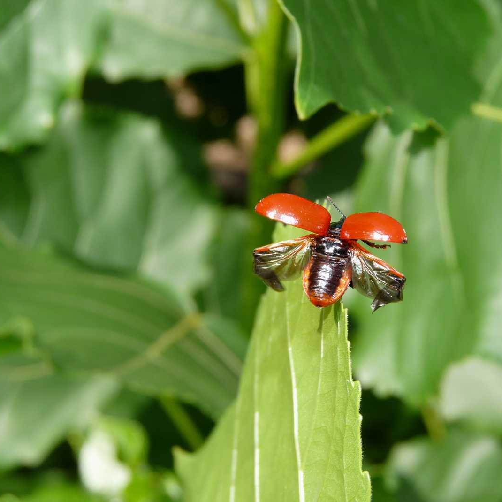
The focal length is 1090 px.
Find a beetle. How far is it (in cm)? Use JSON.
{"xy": [330, 252], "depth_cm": 12.2}
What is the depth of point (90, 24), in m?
0.168
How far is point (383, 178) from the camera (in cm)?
17.4
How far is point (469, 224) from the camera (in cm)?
17.0
